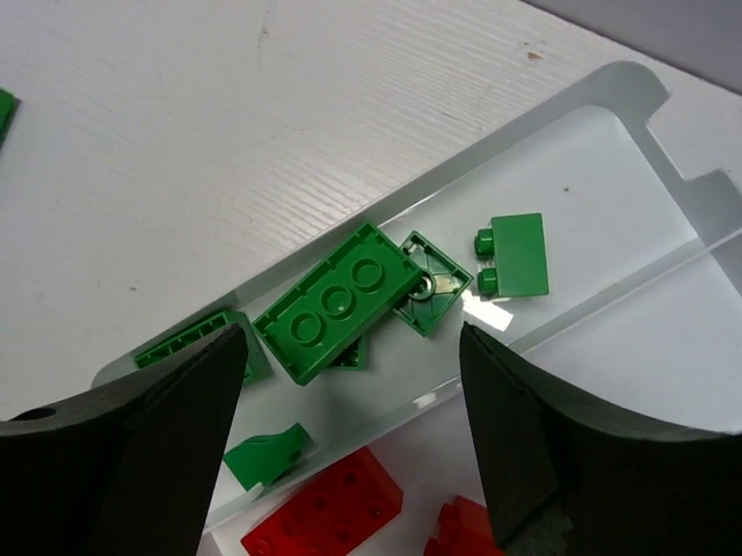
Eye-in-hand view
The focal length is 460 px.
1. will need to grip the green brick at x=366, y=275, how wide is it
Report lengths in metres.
0.033 m
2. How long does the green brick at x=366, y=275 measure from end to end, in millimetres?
64 mm
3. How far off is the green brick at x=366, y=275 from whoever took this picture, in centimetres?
18.2 cm
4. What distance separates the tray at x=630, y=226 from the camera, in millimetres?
199 mm
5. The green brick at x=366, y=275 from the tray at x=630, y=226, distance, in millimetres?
119 mm
